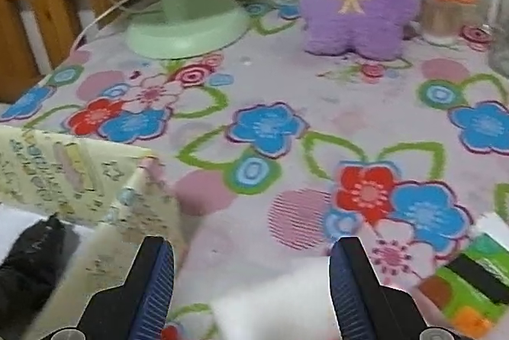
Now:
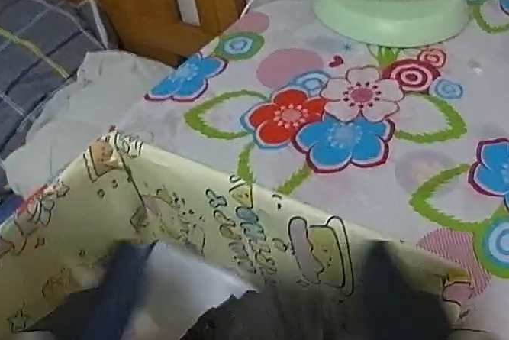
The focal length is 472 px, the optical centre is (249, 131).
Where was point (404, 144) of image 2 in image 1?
[179, 121]
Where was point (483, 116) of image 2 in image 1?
[245, 93]
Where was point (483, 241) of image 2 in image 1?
[232, 174]
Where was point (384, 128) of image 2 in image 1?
[164, 113]
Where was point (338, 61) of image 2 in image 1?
[137, 74]
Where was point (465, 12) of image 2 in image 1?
[245, 23]
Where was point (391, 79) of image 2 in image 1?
[176, 80]
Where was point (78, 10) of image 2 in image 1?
out of view
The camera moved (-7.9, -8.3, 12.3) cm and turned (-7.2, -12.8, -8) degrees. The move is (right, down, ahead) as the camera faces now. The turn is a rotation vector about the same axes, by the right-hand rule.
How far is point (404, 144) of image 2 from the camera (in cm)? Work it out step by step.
In image 1: (179, 121)
Lens distortion: too large to triangulate
Depth ~ 34.8 cm
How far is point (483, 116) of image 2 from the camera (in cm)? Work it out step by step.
In image 1: (245, 93)
Lens distortion: too large to triangulate
Depth ~ 35.8 cm
